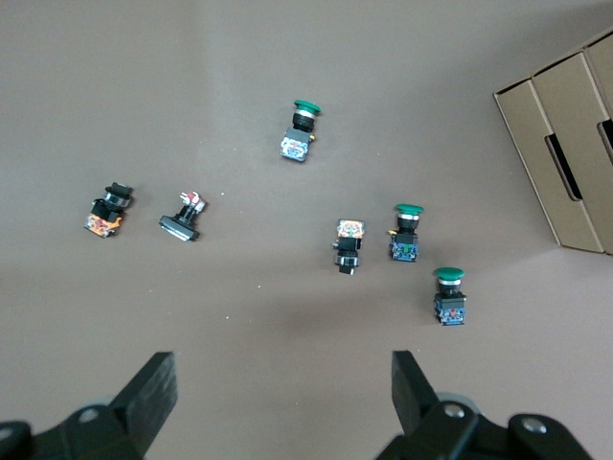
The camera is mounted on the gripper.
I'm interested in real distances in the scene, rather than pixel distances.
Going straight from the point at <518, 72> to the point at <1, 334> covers 0.849 meters.
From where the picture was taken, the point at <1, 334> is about 0.561 meters away.
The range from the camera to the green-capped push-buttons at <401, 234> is 0.509 meters.
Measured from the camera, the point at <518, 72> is 0.507 meters away.
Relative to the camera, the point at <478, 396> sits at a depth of 0.555 meters.
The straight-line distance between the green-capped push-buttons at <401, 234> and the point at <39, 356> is 0.575 meters.
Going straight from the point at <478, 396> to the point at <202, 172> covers 0.527 meters.
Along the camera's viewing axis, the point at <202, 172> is 0.530 meters out.
